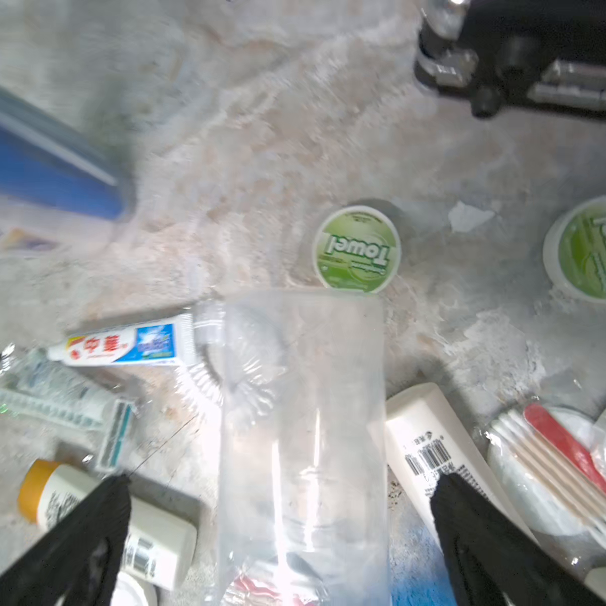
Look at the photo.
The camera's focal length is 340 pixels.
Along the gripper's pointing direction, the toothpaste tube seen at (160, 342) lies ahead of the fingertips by four inches.
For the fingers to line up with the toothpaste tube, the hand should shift three inches to the left.
